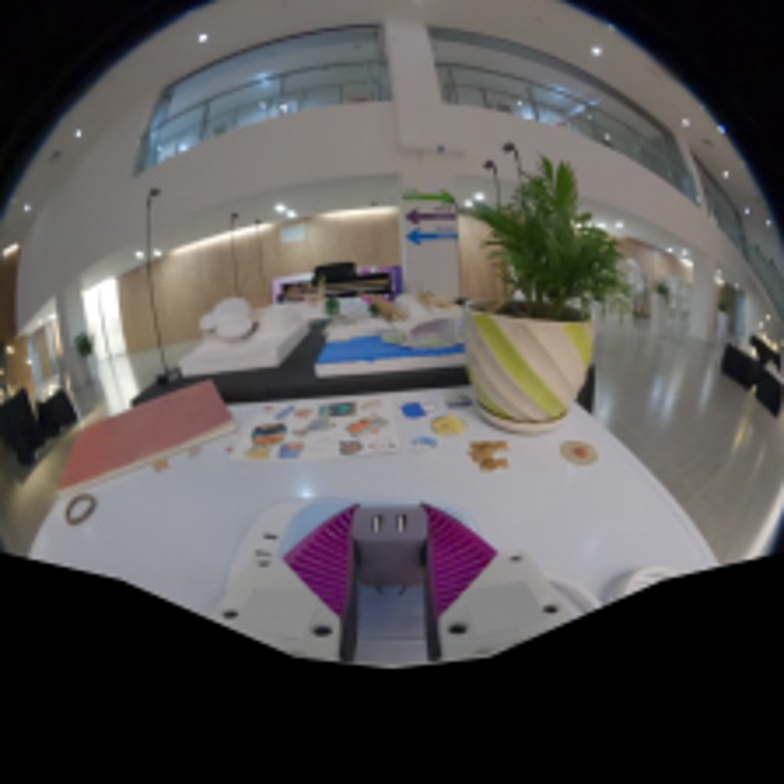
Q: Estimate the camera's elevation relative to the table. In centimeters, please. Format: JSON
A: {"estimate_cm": 20.9}
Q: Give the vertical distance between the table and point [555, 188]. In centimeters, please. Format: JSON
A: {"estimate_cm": 33.5}
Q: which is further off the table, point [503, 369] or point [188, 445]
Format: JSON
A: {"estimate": "point [503, 369]"}
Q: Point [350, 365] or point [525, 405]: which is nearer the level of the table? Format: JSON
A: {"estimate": "point [350, 365]"}
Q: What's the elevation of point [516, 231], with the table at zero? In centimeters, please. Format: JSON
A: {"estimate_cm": 25.0}
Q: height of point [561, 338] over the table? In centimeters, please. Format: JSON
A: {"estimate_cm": 13.5}
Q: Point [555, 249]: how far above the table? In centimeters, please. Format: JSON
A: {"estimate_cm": 23.1}
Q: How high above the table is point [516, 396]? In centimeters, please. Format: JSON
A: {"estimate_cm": 6.1}
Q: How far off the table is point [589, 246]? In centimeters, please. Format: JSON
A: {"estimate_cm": 24.2}
